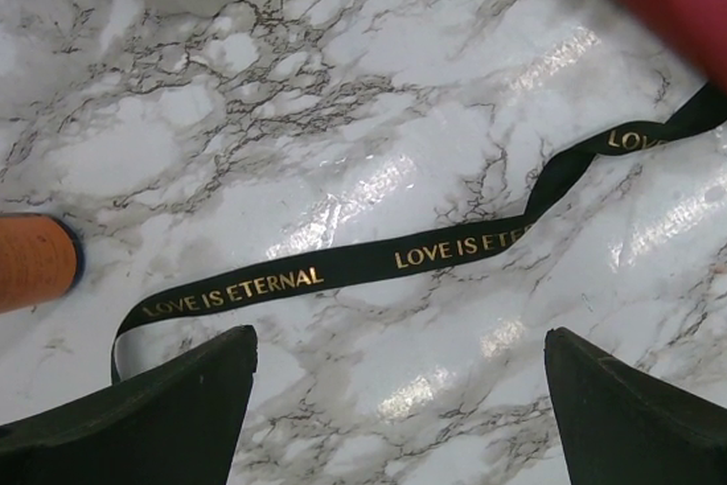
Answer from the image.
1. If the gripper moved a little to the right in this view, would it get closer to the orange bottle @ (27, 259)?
no
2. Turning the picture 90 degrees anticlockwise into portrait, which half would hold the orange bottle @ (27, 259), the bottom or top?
bottom
